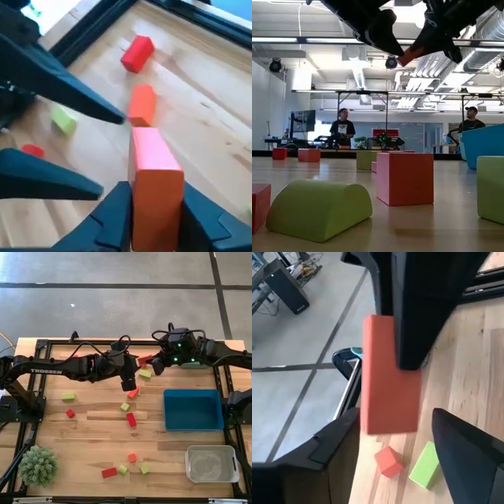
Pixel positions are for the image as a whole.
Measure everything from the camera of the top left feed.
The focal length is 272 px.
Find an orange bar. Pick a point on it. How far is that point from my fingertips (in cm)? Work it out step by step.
Where the fingertips would meet: pixel (149, 191), depth ≈ 10.9 cm
Orange bar: pixel (153, 190), depth ≈ 8.5 cm
Forward = object depth − fingertip depth = 8.5 − 10.9 = -2.4 cm
Right of the fingertips ≈ -0.1 cm
Down from the fingertips ≈ -0.4 cm
Total distance = √(forward² + right² + down²) = √((-2.4)² + (-0.1)² + (-0.4)²) = 2.4 cm
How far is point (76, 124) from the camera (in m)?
0.512
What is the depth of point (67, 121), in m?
0.506
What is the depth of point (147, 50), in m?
0.497
